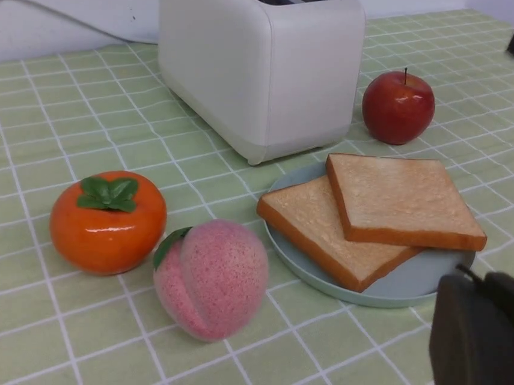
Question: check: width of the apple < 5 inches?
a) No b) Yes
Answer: b

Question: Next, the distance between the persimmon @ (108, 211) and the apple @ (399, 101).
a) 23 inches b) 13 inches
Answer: b

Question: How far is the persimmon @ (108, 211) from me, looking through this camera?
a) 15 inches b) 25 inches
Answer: a

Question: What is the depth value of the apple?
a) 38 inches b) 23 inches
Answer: b

